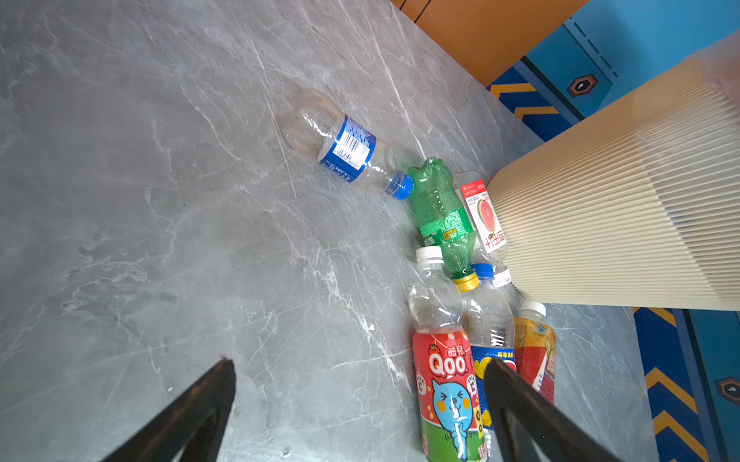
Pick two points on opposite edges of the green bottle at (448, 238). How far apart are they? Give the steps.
Actual size ≈ 15.5 cm
Edge pixels: (420, 167), (469, 290)
Size in the image = √((469 − 420)² + (290 − 167)²) = 132 px
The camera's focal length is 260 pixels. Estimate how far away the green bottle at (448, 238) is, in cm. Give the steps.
Depth = focal length × actual size ÷ size in the image = 260 × 15.5 ÷ 132 = 30.5 cm
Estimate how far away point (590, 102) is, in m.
0.543
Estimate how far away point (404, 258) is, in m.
0.335
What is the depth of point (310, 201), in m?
0.291
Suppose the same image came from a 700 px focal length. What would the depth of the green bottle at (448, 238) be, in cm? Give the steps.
Depth = focal length × actual size ÷ size in the image = 700 × 15.5 ÷ 132 = 82.2 cm
